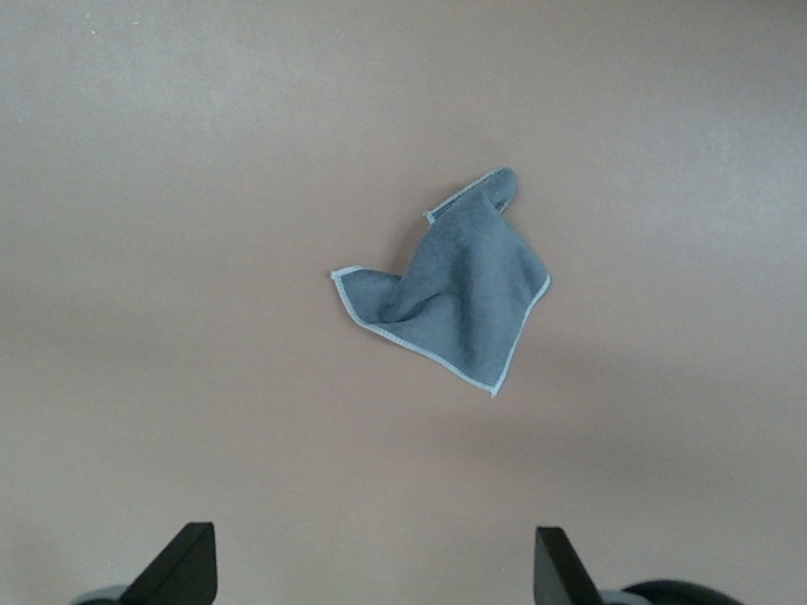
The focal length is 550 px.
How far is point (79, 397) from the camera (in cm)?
57.0
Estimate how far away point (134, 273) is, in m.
0.537
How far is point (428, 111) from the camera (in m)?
0.504
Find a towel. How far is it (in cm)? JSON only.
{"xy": [458, 309], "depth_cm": 54.4}
